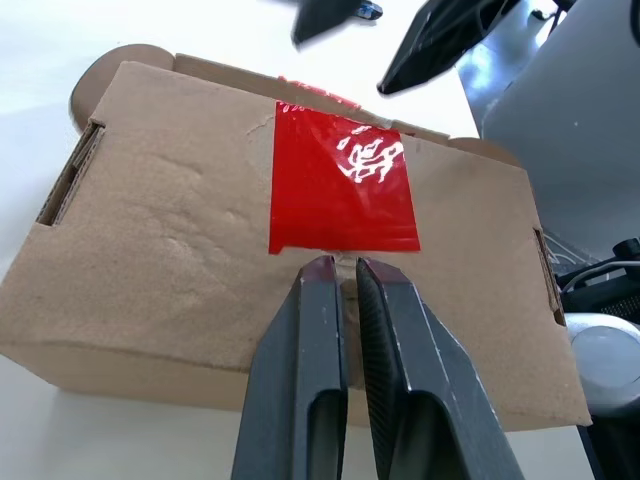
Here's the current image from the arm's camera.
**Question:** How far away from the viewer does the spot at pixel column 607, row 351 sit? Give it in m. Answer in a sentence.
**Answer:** The estimated depth of the spot at pixel column 607, row 351 from the camera is 0.338 m.

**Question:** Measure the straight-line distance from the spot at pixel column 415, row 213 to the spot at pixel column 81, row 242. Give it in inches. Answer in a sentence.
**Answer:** The 3D distance between the spot at pixel column 415, row 213 and the spot at pixel column 81, row 242 comes to 3.8 in.

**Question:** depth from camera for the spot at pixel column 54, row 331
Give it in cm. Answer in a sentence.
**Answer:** Along the camera's viewing axis, the spot at pixel column 54, row 331 is 8.6 cm out.

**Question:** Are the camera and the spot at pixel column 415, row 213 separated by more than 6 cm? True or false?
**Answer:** True.

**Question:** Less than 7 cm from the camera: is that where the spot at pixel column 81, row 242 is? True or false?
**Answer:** False.

